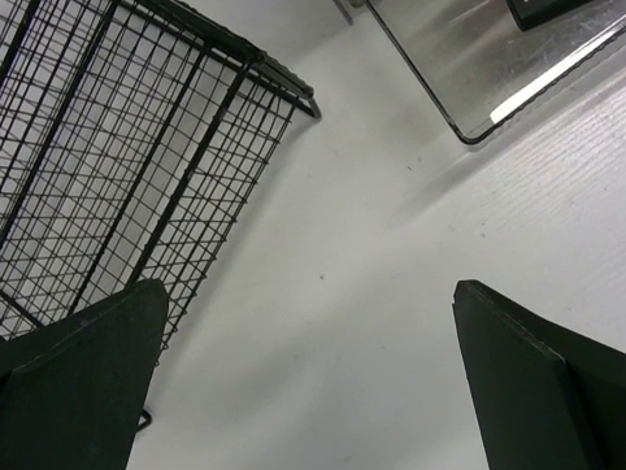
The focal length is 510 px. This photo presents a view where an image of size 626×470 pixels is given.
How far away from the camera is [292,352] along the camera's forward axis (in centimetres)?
33.1

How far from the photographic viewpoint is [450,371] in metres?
0.299

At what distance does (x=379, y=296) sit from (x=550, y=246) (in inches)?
4.03

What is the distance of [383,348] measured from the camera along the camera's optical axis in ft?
1.023

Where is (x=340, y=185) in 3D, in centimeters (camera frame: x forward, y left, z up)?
(31.8, -1.8, 3.1)

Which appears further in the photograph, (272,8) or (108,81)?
(108,81)

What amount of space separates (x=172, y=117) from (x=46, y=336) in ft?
0.880

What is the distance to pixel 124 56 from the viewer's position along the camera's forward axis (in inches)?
14.28

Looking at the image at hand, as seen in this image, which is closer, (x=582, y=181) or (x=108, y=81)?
(x=582, y=181)

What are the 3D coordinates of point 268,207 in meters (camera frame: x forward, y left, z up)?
(0.334, 0.029, 0.018)

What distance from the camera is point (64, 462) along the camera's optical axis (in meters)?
0.095

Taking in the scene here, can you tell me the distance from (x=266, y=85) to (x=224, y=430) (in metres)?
0.233

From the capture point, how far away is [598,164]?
0.272 metres

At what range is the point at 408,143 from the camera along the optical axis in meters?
0.305

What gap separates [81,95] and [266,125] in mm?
150

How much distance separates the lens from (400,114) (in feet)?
1.003

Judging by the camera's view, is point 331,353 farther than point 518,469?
Yes

